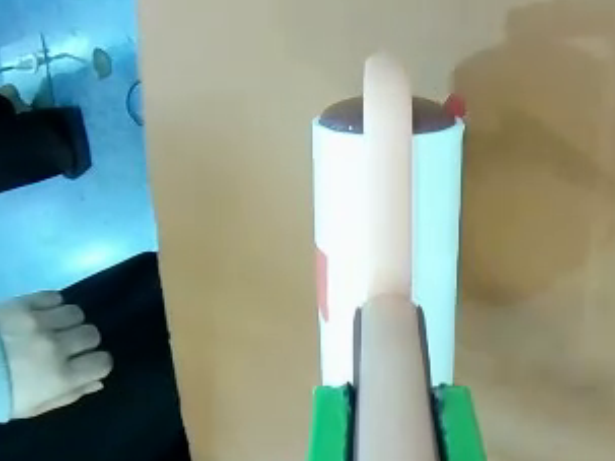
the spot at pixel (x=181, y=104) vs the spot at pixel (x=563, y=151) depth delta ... 12.5 centimeters
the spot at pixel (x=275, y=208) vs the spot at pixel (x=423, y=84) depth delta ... 7.3 centimeters
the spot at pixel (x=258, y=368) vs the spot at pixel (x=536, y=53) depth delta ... 15.7 centimeters
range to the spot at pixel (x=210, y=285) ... 38.8 centimeters
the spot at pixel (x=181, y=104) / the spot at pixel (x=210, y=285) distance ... 9.6 centimeters
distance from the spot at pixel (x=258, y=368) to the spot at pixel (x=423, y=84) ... 18.8 centimeters
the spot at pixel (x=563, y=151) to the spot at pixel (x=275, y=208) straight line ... 14.4 centimeters
